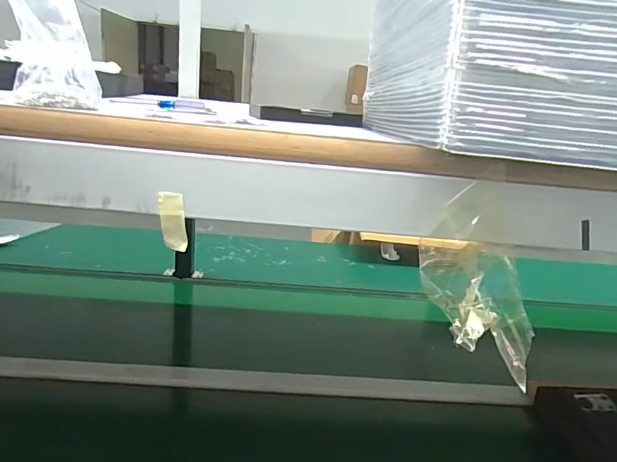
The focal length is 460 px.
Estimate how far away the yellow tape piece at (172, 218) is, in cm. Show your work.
Edges: (169, 192), (175, 251)
Actual size ≈ 3.7 cm
Size in pixels = √((175 − 169)² + (251 − 192)²) = 59 px
Distance = focal length × actual size ÷ size in pixels = 460 × 3.7 ÷ 59 = 28.8 cm
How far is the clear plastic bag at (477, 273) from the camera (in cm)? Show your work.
Edges: (477, 180), (525, 392)
Actual size ≈ 14.3 cm
Size in pixels = √((525 − 477)² + (392 − 180)²) = 217 px
Distance = focal length × actual size ÷ size in pixels = 460 × 14.3 ÷ 217 = 30.3 cm
